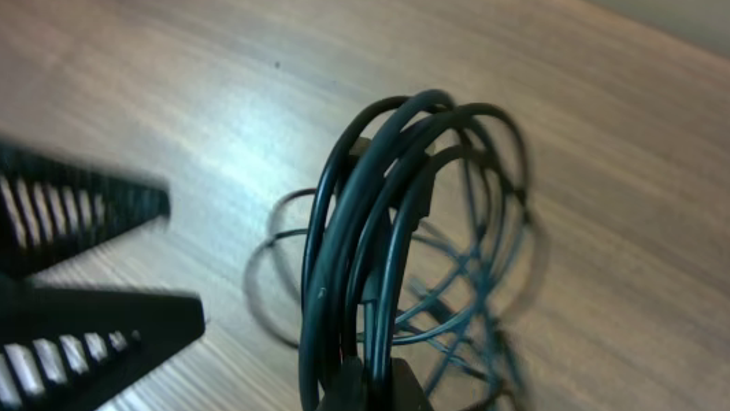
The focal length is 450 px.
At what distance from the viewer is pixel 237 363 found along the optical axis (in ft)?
1.335

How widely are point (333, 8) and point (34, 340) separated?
0.506 meters

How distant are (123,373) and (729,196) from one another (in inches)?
19.72

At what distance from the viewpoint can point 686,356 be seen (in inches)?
14.35

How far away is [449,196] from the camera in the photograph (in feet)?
1.432

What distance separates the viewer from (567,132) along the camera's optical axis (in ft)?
1.461

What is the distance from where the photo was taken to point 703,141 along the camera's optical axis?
42.5 centimetres

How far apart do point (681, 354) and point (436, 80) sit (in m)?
0.346

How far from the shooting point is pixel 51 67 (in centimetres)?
55.0

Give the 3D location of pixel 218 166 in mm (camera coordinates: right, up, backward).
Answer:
(-155, 41, -477)

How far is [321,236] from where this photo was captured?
0.105 metres

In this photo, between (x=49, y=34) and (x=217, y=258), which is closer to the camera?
(x=217, y=258)

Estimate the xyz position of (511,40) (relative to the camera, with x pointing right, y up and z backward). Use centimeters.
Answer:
(16.2, 18.2, -48.8)

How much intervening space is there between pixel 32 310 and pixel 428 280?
0.343 meters

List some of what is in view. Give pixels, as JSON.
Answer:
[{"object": "cables", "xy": [403, 232]}]

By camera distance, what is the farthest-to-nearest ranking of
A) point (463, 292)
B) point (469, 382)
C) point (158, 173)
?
point (158, 173)
point (463, 292)
point (469, 382)

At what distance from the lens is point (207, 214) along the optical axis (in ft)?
1.510

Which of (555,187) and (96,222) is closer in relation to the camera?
(96,222)
